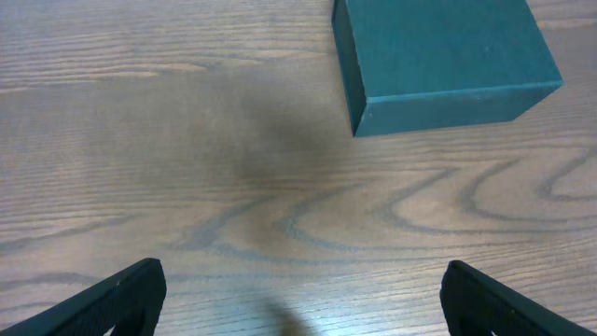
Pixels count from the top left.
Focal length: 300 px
> camera distance: point x=97, y=83 less than point x=545, y=63? Answer yes or no.
No
> camera distance: point x=550, y=133 less than point x=395, y=286? Answer yes or no.
No
> What's the depth of point x=256, y=295 in this frame in centimetres? No need to be exact.
The z-distance from the camera to point x=256, y=295 is 30 cm.
> What distance separates point x=394, y=103 from the camera in centimetres? No need to be exact.
The camera is separated from point x=394, y=103 by 29 cm.
> Say the depth of point x=457, y=220. Measure in centimetres. No need to be exact.
The camera's distance to point x=457, y=220 comes out to 34 cm.
